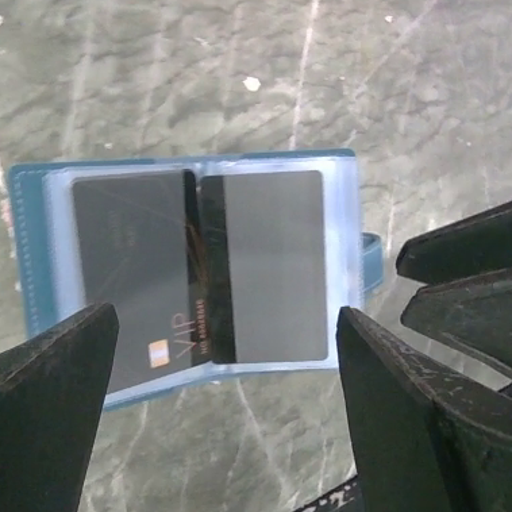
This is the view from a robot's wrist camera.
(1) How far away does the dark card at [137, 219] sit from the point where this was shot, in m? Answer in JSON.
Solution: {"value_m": 0.211}
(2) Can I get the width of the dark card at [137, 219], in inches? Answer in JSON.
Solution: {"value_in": 2.1}
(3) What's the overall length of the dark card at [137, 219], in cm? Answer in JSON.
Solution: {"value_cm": 8.5}
